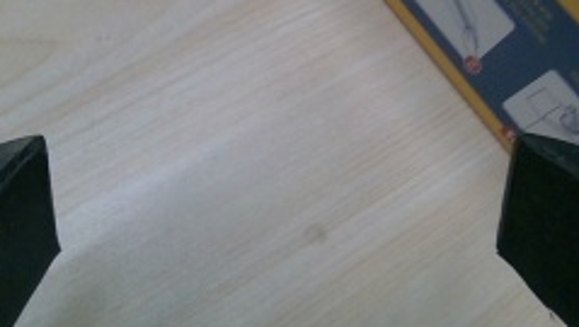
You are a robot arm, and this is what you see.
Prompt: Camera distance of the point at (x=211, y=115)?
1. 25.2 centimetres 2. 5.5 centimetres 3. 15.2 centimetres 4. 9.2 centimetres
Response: 3. 15.2 centimetres

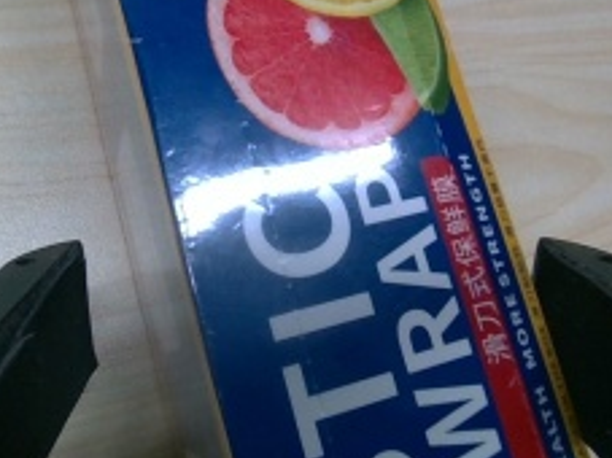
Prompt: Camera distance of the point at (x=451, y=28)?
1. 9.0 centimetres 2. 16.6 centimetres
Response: 2. 16.6 centimetres

